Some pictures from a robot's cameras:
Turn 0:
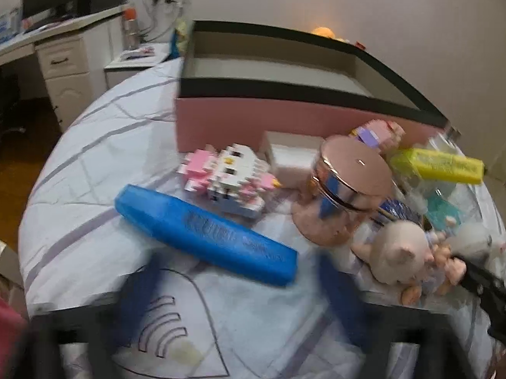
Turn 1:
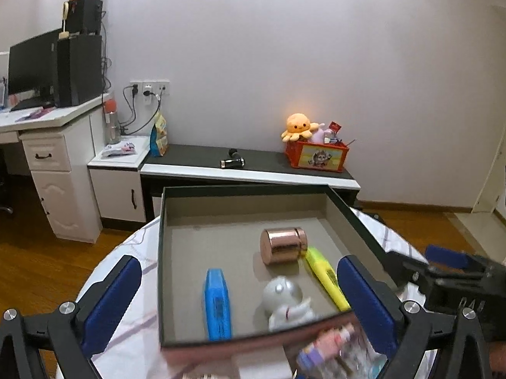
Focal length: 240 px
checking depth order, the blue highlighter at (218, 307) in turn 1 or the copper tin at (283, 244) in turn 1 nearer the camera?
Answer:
the blue highlighter
